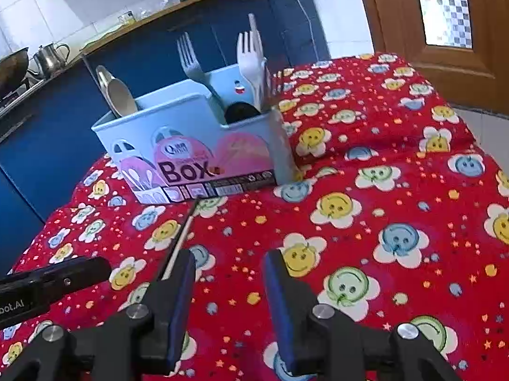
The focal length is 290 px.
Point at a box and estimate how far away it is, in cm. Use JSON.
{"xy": [175, 150], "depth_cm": 26.6}
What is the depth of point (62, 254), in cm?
31.5
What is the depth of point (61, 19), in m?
0.981
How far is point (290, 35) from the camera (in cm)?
124.1
